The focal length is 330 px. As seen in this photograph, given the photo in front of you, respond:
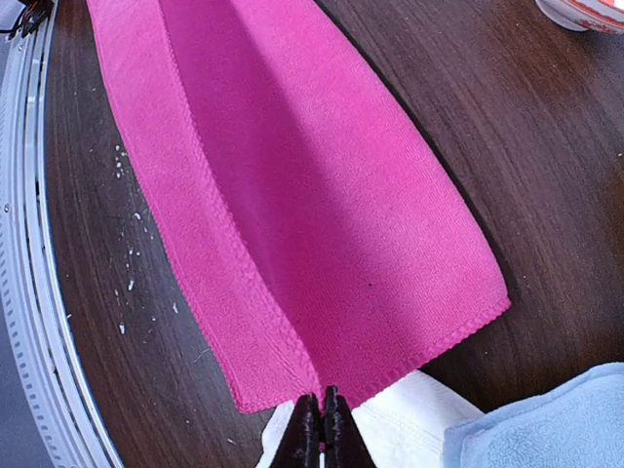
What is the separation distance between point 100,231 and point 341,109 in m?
0.190

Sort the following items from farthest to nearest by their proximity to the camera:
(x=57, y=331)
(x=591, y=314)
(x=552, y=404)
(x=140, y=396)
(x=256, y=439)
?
(x=57, y=331) → (x=140, y=396) → (x=256, y=439) → (x=591, y=314) → (x=552, y=404)

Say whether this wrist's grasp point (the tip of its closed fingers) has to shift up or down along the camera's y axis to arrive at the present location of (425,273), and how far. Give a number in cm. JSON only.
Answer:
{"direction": "up", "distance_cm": 3.5}

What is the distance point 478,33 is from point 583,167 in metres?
0.101

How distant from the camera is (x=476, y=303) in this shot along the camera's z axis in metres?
0.143

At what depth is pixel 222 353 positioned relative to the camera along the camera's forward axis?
173 mm

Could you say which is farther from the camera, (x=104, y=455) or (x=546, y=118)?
(x=104, y=455)

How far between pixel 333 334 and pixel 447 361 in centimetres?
6.0

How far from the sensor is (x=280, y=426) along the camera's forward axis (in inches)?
6.25

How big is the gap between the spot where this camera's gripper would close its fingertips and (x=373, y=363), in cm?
6.1

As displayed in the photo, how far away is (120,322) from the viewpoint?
198 millimetres

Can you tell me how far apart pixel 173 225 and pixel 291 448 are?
0.525 feet

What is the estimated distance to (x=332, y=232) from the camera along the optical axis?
0.532 ft

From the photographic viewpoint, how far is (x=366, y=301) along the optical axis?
0.504 feet

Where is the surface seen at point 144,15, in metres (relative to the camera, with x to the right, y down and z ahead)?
(-0.157, -0.198, 0.228)

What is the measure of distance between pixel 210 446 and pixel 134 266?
0.421 feet

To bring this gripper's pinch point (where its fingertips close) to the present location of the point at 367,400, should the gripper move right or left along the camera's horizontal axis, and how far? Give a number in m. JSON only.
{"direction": "right", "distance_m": 0.023}

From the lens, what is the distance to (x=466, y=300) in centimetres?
14.4

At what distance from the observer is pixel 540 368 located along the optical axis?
0.136m

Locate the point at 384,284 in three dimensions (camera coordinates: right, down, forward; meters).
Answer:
(0.032, 0.025, 0.154)

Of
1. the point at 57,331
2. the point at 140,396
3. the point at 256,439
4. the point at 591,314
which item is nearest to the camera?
the point at 591,314

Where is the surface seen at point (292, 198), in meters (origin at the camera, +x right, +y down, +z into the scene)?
(-0.013, -0.017, 0.169)

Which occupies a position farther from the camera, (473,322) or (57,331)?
(57,331)

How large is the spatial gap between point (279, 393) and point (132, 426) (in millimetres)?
132

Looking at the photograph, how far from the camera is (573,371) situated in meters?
0.130

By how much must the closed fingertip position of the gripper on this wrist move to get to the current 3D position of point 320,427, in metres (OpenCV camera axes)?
(-0.001, -0.002, -0.014)

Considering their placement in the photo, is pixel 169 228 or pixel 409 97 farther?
pixel 169 228
